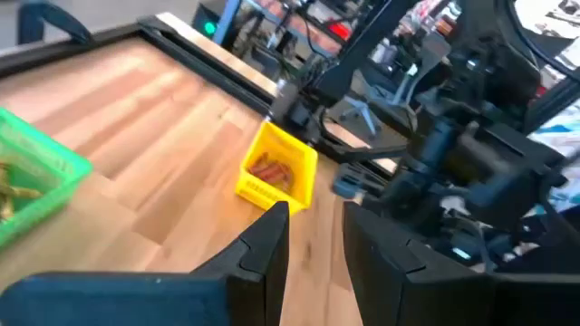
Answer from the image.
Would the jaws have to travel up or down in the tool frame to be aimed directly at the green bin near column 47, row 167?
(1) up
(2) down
2
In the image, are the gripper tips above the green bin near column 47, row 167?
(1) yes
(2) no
2
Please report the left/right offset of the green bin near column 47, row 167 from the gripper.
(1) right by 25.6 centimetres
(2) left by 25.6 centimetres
2
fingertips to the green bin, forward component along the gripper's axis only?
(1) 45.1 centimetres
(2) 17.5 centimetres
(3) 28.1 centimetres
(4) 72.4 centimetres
2
